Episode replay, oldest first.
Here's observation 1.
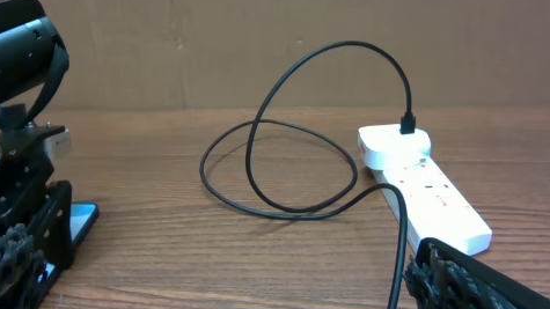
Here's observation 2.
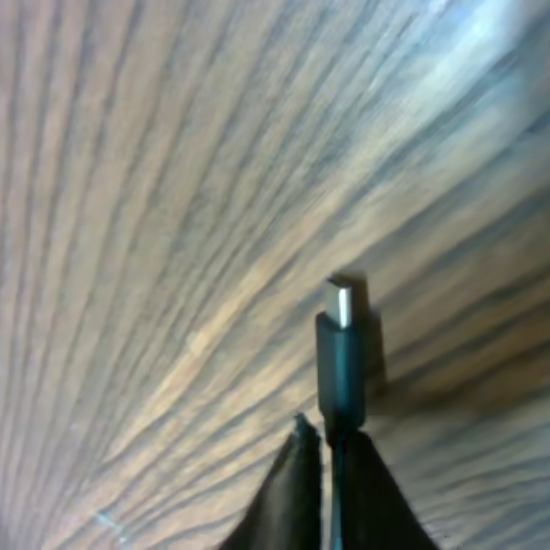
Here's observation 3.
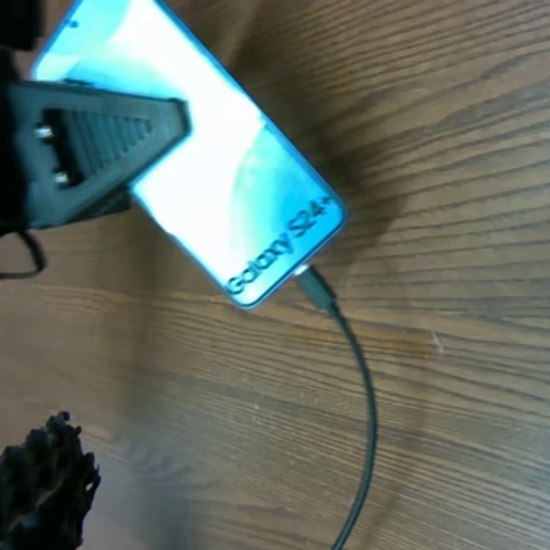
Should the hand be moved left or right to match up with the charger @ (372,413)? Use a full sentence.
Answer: For alignment with the charger @ (372,413), the direction of travel is right.
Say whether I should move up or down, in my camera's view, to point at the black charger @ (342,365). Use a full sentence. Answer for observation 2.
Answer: For the jaws to point directly at the black charger @ (342,365), the camera frame direction is up.
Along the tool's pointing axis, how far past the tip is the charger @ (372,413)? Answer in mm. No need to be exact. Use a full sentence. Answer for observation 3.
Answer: Only counting the approach direction, the charger @ (372,413) is forward of the fingertip plane by 165 mm.
